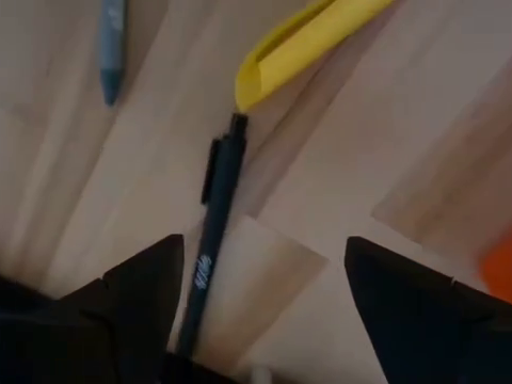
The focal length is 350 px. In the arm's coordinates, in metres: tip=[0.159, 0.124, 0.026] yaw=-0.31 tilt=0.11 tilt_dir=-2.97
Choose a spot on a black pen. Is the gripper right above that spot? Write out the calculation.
Black pen: pixel (213, 237)
Where the gripper would land: (273, 199)
Error right in the image ≈ -0.026 m
Error up in the image ≈ -0.018 m
Image right, in the arm's axes = (cos(yaw), sin(yaw)) = (cos(-0.31), sin(-0.31)) = (0.952, -0.305)
Image up, in the arm's axes = (-sin(yaw), cos(yaw)) = (0.305, 0.952)
Move = error right · image right + error up · image up = -0.026 · (0.952, -0.305) + (-0.018) · (0.305, 0.952) = (-0.030, -0.009) m
Target = tip + move = (0.159, 0.124) + (-0.030, -0.009) = (0.129, 0.115) m
Length of the move = √((-0.030)² + (-0.009)²) = 0.031 m
Lined up (within 0.02 m)? 0.031 ≥ 0.02, so no
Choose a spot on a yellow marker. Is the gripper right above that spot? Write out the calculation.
Yellow marker: pixel (307, 42)
Where the gripper would land: (273, 199)
Error right in the image ≈ 0.009 m
Error up in the image ≈ 0.063 m
Image right, in the arm's axes = (cos(yaw), sin(yaw)) = (cos(-0.31), sin(-0.31)) = (0.952, -0.305)
Image up, in the arm's axes = (-sin(yaw), cos(yaw)) = (0.305, 0.952)
Move = error right · image right + error up · image up = 0.009 · (0.952, -0.305) + 0.063 · (0.305, 0.952) = (0.028, 0.057) m
Target = tip + move = (0.159, 0.124) + (0.028, 0.057) = (0.187, 0.181) m
Length of the move = √(0.028² + 0.057²) = 0.064 m
Lined up (within 0.02 m)? 0.064 ≥ 0.02, so no
